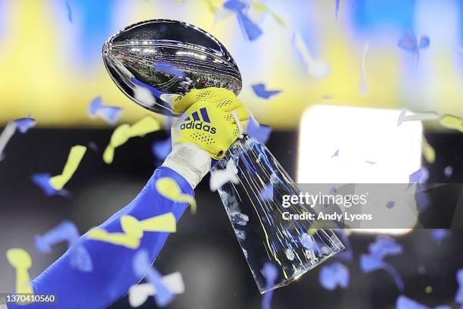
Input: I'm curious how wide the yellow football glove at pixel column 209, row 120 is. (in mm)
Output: ~122 millimetres
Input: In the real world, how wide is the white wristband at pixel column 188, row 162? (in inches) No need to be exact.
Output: ~3 inches
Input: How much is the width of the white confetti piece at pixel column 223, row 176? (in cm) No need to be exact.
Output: ~4 centimetres
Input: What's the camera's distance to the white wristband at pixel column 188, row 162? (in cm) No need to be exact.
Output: ~133 centimetres
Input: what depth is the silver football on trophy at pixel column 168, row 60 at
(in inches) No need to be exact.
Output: ~56 inches
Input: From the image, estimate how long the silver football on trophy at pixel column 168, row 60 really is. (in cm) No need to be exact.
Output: ~24 centimetres
